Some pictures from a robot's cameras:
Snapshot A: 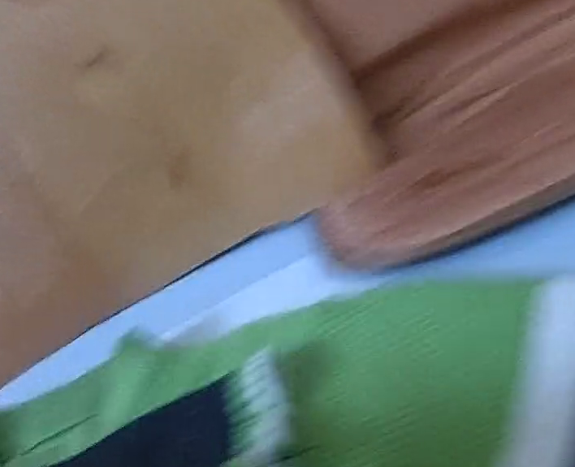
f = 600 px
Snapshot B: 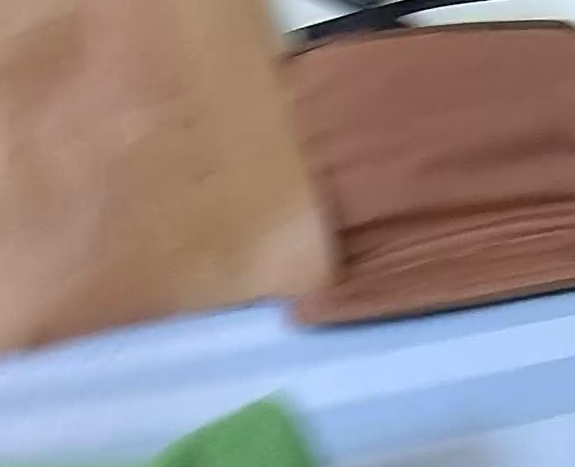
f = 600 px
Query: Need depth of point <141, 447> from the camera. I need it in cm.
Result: 38.8 centimeters
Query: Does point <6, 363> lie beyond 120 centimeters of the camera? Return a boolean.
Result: false
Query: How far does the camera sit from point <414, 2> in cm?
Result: 47.3 centimeters
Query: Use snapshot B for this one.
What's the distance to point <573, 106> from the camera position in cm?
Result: 48.6 centimeters
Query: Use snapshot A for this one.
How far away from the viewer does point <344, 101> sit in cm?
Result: 26.9 centimeters
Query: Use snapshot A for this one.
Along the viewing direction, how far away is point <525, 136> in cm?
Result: 25.2 centimeters
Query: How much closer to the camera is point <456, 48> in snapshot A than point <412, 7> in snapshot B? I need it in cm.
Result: 19.9 centimeters
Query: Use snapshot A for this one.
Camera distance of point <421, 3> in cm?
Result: 26.4 centimeters
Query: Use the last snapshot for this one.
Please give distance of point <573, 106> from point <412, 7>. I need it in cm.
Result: 16.2 centimeters
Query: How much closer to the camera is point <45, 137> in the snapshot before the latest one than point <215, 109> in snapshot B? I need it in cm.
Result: 21.2 centimeters
